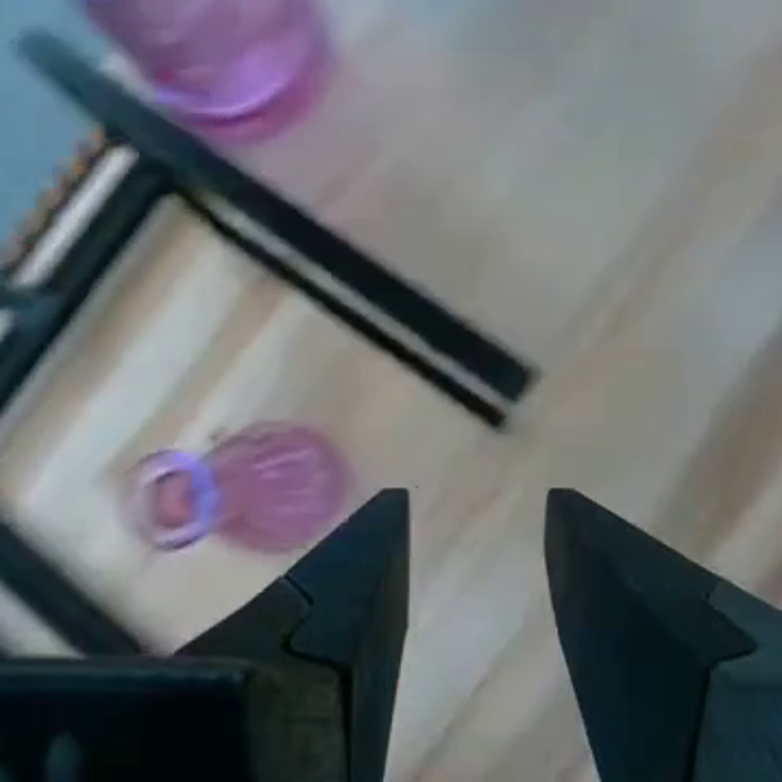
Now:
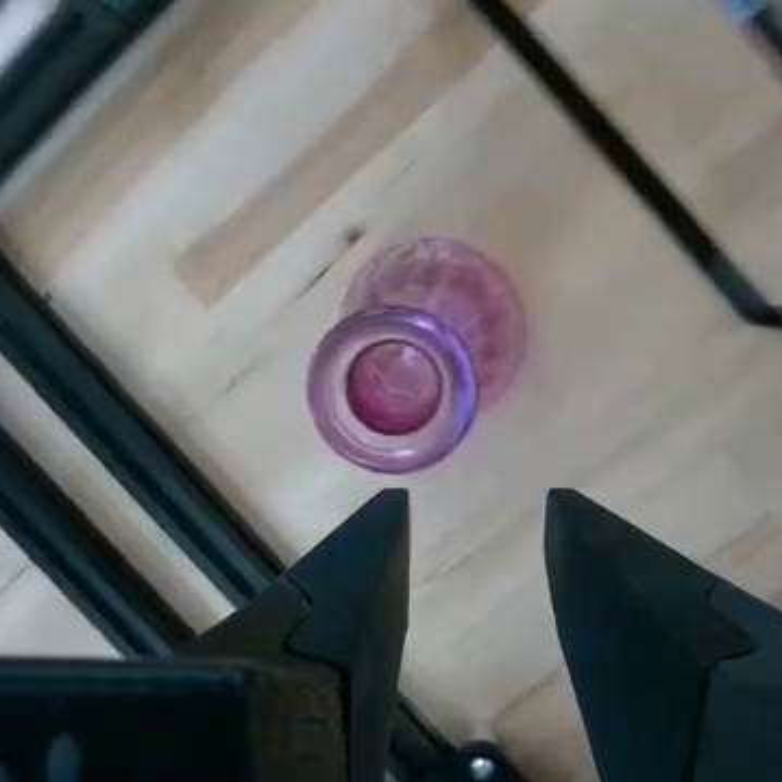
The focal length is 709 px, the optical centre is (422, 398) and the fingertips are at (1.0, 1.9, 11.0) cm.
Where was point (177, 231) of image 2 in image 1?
[98, 456]
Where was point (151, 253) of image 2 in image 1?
[81, 474]
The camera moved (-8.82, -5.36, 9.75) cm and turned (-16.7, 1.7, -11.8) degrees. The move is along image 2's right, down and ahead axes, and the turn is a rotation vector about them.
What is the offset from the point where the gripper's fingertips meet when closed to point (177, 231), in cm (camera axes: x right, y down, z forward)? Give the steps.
In image 1: (98, 456)
Lens distortion: small
Without the rotation = (98, 456) rotated by (16.7, -1.7, 11.8) degrees = (78, 174)
Shift in x = 78 − 177 = -99 px
Pixels from centre = 78 − 422 = -344 px
Depth = (focal length × move right − pixels from centre × move ahead) ÷ shift = (709 × (-8.82) − (-344) × 9.75) ÷ (-99) = (-6253.38 − (-3354)) ÷ (-99) = -2899.38 ÷ (-99) = 29.3 cm
Right of the camera = (x − centre x) × depth ÷ focal length = (177 − 422) × 29.3 ÷ 709 = -10.1 cm
Down from the camera = (y − centre y) × depth ÷ focal length = (231 − 398) × 29.3 ÷ 709 = -6.9 cm
From the fingertips = (right, down, depth) − fingertips = (-10.1, -6.9, 29.3) − (1.0, 1.9, 11.0) = (-11.1, -8.8, 18.3) cm
Would closing now pinch that exact spot? no
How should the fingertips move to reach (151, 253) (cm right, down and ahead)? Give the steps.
In image 1: (81, 474)
Lens distortion: small
Without the rotation = (81, 474) rotated by (16.7, -1.7, 11.8) degrees = (58, 189)
Shift in x = 58 − 151 = -93 px
Pixels from centre = 58 − 422 = -364 px
Depth = (focal length × move right − pixels from centre × move ahead) ÷ shift = (709 × (-8.82) − (-364) × 9.75) ÷ (-93) = (-6253.38 − (-3549)) ÷ (-93) = -2704.38 ÷ (-93) = 29.1 cm
Right of the camera = (x − centre x) × depth ÷ focal length = (151 − 422) × 29.1 ÷ 709 = -11.1 cm
Down from the camera = (y − centre y) × depth ÷ focal length = (253 − 398) × 29.1 ÷ 709 = -6.0 cm
From the fingertips = (right, down, depth) − fingertips = (-11.1, -6.0, 29.1) − (1.0, 1.9, 11.0) = (-12.1, -7.9, 18.1) cm
Would closing now pinch that exact spot? no
